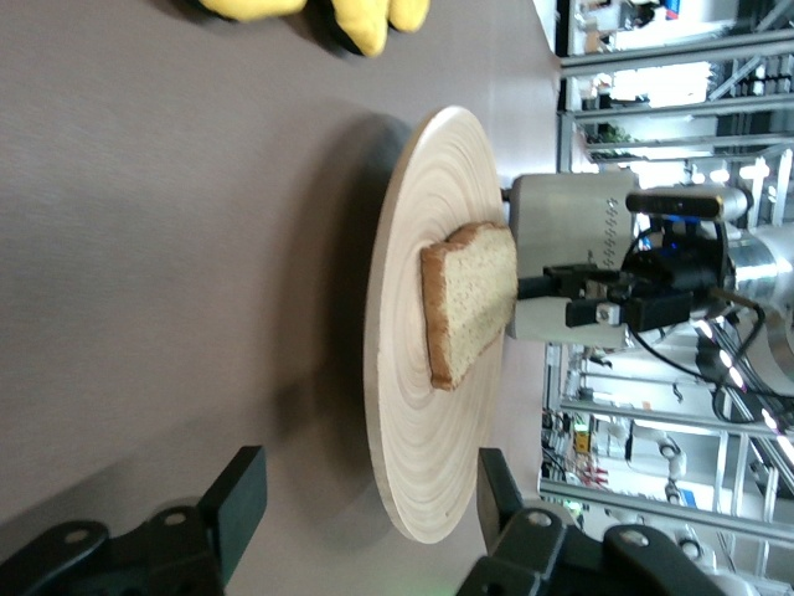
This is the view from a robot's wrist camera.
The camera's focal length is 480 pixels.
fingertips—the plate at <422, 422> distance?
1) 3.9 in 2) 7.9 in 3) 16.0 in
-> 2
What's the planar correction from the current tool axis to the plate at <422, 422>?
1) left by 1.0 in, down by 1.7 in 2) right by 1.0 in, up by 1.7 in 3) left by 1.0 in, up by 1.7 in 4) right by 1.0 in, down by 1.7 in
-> 4
